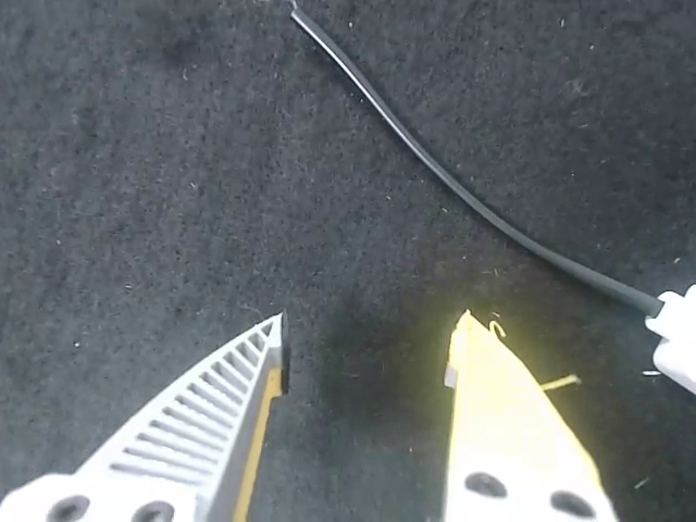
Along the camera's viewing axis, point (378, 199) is 14.0 cm out.
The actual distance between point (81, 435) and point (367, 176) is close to 11.0 cm.
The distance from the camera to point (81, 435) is 14.1 cm.
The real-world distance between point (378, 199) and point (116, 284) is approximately 7.9 cm.
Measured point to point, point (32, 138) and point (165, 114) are 4.1 cm apart.
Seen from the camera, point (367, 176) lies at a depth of 14.0 cm.
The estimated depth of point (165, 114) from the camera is 14.3 cm.
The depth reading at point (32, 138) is 14.6 cm.
